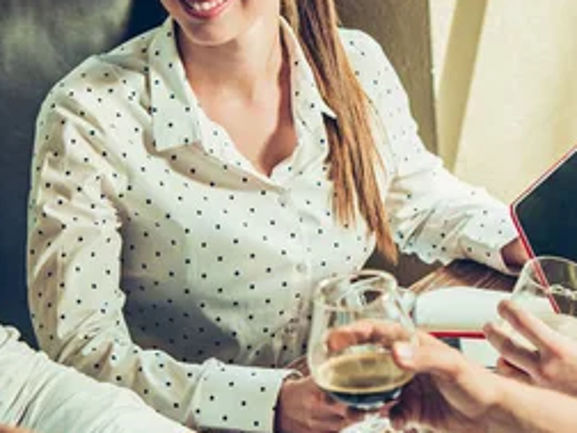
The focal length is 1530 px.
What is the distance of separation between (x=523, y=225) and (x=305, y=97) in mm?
424

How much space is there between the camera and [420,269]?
2.74 metres

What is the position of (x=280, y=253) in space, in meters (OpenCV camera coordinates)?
(-0.01, 0.05, 2.12)

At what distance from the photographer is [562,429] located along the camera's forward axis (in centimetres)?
151

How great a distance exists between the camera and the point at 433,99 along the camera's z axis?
259 centimetres

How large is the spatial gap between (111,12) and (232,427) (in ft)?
3.45

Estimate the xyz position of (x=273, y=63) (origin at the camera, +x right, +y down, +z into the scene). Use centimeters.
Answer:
(-2, -22, 221)

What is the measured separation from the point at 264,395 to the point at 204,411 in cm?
8

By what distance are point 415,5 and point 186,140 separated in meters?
0.65

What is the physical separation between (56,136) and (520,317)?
0.71m

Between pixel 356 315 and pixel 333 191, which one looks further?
pixel 333 191

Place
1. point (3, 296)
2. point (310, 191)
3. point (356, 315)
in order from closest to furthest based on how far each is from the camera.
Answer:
point (356, 315)
point (310, 191)
point (3, 296)

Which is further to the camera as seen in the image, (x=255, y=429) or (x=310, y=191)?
(x=310, y=191)

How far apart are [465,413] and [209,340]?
2.06 feet

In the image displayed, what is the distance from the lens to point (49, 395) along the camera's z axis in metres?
1.80

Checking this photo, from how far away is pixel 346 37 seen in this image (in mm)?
2356

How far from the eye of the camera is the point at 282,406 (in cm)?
172

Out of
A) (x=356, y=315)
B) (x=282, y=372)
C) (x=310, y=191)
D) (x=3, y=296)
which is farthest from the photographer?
(x=3, y=296)

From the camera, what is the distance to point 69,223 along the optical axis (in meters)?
1.95

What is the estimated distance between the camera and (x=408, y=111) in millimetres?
2440

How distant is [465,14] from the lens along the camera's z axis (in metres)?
2.61

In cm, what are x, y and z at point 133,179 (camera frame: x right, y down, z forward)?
(-20, -5, 204)
